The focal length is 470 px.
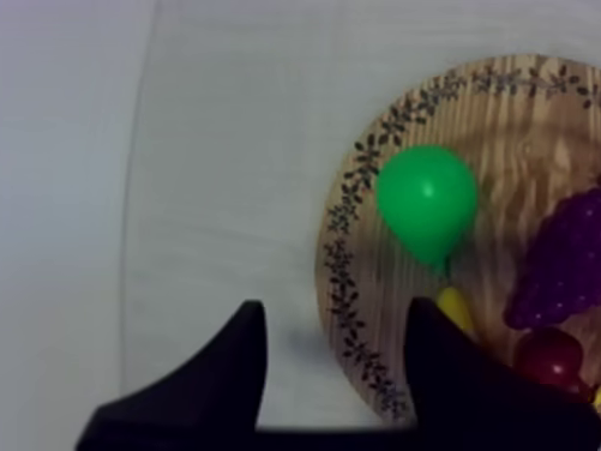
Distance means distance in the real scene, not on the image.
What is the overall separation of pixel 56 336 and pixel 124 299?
0.311ft

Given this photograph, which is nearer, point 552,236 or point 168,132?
point 552,236

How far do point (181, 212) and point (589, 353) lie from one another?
1.294 ft

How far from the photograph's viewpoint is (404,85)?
362 millimetres

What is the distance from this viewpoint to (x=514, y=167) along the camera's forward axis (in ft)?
1.075

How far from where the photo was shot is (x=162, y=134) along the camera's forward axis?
46.5 centimetres

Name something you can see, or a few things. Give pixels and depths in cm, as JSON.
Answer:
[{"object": "pear", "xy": [428, 202], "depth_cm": 30.0}, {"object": "board", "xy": [512, 131], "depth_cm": 32.5}]

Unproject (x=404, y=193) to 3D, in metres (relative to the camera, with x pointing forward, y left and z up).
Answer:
(0.306, -0.070, 0.021)

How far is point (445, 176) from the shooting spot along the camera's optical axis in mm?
298

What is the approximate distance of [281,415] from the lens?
41.7 cm

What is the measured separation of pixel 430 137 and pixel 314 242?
0.433 feet

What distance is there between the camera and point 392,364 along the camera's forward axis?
0.364m

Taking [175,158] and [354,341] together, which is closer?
[354,341]

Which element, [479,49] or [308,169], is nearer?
[479,49]

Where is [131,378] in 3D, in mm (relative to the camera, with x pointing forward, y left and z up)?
(493, 198, -176)

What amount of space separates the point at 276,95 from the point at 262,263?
154 mm

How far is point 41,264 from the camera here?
1.295 feet

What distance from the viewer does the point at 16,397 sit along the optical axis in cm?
37.4
